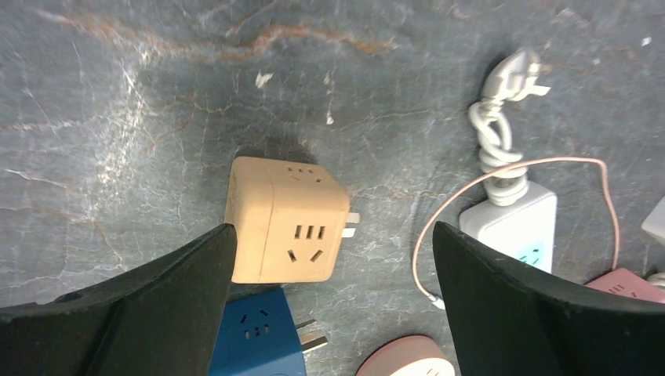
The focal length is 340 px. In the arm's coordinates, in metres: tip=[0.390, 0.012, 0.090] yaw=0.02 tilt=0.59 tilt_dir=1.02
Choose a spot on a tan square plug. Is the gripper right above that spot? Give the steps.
Tan square plug: pixel (287, 201)
Where the gripper would land: (316, 208)
Error right in the image ≈ -0.014 m
Error up in the image ≈ 0.005 m
Image right, in the arm's axes = (cos(yaw), sin(yaw)) = (cos(0.02), sin(0.02)) = (1.000, 0.020)
Image up, in the arm's axes = (-sin(yaw), cos(yaw)) = (-0.020, 1.000)
Move = error right × image right + error up × image up = -0.014 × (1.000, 0.020) + 0.005 × (-0.020, 1.000) = (-0.014, 0.005) m
New position = tip + move = (0.390, 0.012) + (-0.014, 0.005) = (0.376, 0.017) m
Distance to move = √((-0.014)² + 0.005²) = 0.015 m
Lined up (within 0.02 m)? 0.015 < 0.02, so yes
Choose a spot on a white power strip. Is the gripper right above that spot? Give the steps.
White power strip: pixel (514, 229)
Where the gripper would land: (316, 208)
Error right in the image ≈ 0.174 m
Error up in the image ≈ -0.062 m
Image right, in the arm's axes = (cos(yaw), sin(yaw)) = (cos(0.02), sin(0.02)) = (1.000, 0.020)
Image up, in the arm's axes = (-sin(yaw), cos(yaw)) = (-0.020, 1.000)
Move = error right × image right + error up × image up = 0.174 × (1.000, 0.020) + (-0.062) × (-0.020, 1.000) = (0.175, -0.059) m
New position = tip + move = (0.390, 0.012) + (0.175, -0.059) = (0.565, -0.047) m
Distance to move = √(0.175² + (-0.059)²) = 0.185 m
Lined up (within 0.02 m)? 0.185 ≥ 0.02, so no
